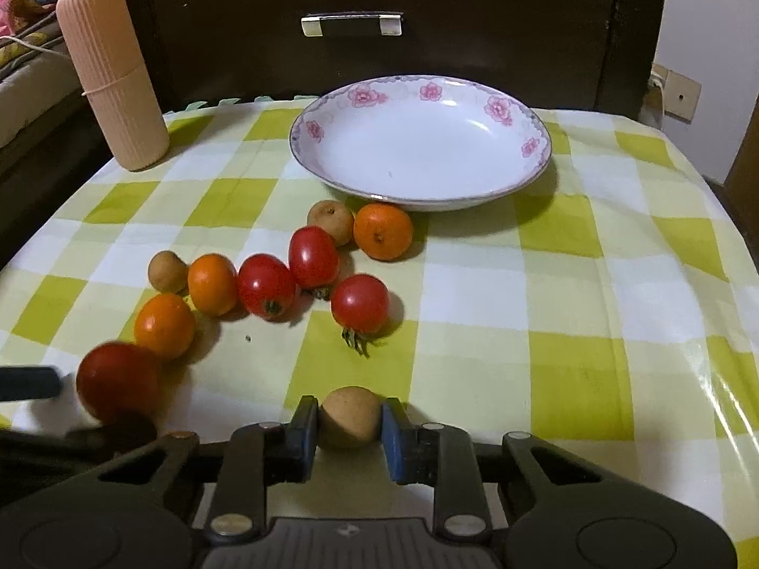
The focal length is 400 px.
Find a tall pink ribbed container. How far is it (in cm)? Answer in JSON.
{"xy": [112, 73], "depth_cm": 23.9}
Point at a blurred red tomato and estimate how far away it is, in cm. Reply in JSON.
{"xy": [118, 382], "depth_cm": 15.3}
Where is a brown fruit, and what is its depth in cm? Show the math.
Location: (350, 417)
Edge pixels: (351, 449), (352, 386)
Size in the image = √((352 − 351)² + (449 − 386)²) = 63 px
True size ≈ 2.3 cm
Depth = focal length × true size / size in the image = 400 × 2.3 / 63 = 14.6 cm
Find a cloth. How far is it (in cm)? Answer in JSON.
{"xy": [611, 291], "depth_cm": 19.4}
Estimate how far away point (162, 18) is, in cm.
31.4
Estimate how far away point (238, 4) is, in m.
0.295
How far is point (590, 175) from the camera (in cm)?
25.0
